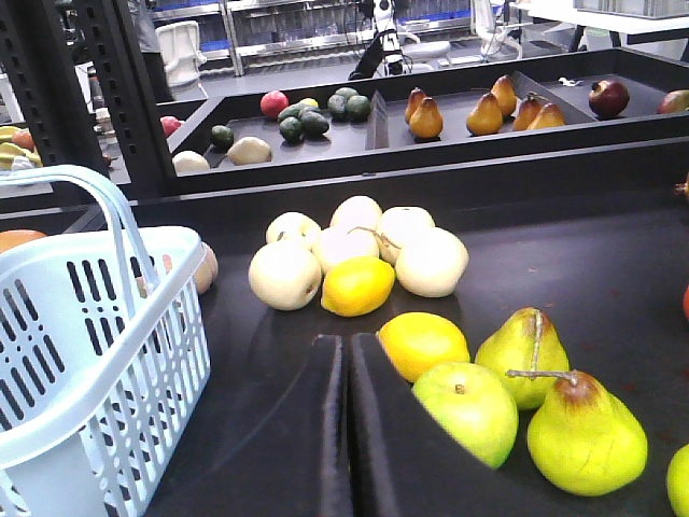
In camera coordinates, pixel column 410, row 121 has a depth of 47 in.
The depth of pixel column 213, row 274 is 28 in.
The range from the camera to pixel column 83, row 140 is 35 in.
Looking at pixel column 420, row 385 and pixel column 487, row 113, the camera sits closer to pixel column 420, row 385.
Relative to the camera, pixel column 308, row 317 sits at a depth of 25 in.
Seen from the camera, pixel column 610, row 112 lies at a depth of 45 in.
